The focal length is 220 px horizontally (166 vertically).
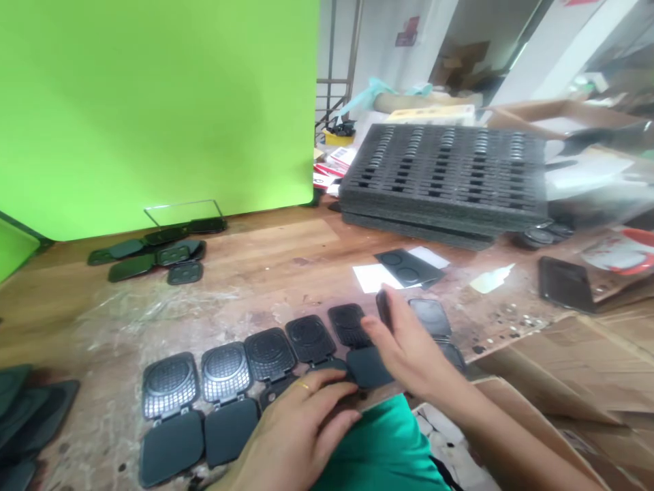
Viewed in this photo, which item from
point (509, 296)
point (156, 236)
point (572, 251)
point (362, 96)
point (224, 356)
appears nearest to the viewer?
point (224, 356)

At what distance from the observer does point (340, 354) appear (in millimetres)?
312

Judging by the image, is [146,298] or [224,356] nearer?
[224,356]

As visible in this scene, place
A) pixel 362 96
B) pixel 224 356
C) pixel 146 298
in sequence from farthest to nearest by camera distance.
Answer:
pixel 362 96
pixel 146 298
pixel 224 356

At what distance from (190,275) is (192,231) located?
0.177 meters

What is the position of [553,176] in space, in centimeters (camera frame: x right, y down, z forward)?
(51.9, -21.0, 50.9)

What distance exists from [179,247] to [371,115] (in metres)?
0.903

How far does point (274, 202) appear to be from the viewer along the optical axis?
590 millimetres

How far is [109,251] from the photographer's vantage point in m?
0.455

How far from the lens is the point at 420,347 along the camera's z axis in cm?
21.5

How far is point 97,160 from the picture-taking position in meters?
0.407

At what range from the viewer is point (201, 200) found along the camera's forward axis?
1.673ft

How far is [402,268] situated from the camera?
461 millimetres

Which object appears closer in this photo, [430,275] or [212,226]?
[430,275]

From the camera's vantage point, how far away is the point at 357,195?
417 millimetres

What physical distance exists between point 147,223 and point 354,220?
49.7 centimetres

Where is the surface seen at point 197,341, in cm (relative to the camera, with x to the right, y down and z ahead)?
(-19.7, 19.2, 32.2)

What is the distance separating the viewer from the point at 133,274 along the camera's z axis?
1.350 feet

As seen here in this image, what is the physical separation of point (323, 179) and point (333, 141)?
1.221ft

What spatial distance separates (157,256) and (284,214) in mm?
321

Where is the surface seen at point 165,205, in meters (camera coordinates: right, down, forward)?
(-0.368, -0.120, 0.488)

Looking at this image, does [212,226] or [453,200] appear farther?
[212,226]

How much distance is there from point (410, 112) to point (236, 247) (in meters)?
0.725
